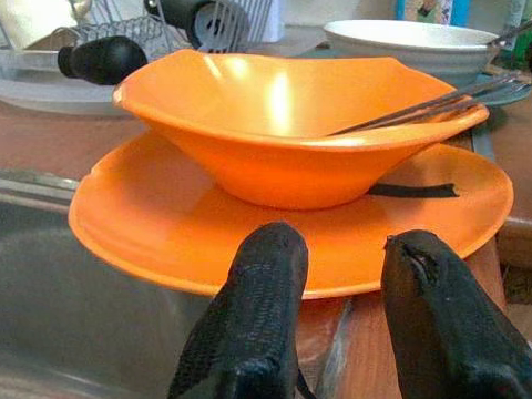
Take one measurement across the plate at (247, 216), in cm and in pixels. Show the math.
Physical span ≈ 19.0 cm
Endpoints: (70, 209), (499, 227)
Span in pixels = √((499 - 70)² + (227 - 209)²) = 429 px
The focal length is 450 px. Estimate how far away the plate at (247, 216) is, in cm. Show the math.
Distance from the camera = focal length × physical span / span in pixels = 450 × 19.0 / 429 = 19.9 cm
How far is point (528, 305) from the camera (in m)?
0.31
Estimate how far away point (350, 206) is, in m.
0.24
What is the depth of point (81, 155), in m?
0.32
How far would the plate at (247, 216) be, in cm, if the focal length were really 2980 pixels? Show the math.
Distance from the camera = focal length × physical span / span in pixels = 2980 × 19.0 / 429 = 132.0 cm
